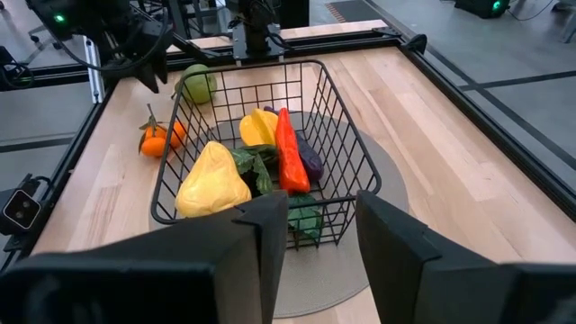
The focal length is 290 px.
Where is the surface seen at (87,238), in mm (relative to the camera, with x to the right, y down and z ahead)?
(-271, 105, 390)

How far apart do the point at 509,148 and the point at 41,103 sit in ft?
9.470

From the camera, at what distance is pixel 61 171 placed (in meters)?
0.480

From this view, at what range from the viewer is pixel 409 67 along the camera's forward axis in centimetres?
70.3

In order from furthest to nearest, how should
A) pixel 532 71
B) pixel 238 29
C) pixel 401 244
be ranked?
1. pixel 532 71
2. pixel 238 29
3. pixel 401 244

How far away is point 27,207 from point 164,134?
206 millimetres

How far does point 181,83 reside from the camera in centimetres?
41.4

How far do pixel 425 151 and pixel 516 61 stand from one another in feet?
8.549

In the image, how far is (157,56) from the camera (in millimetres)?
558

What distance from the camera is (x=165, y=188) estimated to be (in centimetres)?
43.5

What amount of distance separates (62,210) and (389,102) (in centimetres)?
59.8

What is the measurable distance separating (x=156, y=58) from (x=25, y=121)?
2180mm

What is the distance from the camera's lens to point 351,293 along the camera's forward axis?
314 millimetres

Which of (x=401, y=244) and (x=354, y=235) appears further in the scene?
(x=354, y=235)

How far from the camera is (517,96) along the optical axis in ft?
6.744

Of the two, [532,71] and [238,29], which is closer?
[238,29]

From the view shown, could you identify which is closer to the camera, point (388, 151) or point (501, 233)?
point (501, 233)

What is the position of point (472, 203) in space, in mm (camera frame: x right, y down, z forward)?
(255, 59, 404)

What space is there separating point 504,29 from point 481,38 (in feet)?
1.243

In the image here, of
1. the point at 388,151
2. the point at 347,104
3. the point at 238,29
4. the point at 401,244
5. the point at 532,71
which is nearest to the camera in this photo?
the point at 401,244

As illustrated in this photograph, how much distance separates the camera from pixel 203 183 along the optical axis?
288mm

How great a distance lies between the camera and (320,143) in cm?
46.6

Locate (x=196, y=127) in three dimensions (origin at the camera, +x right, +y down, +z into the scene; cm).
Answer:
(-17.0, -6.2, 53.8)
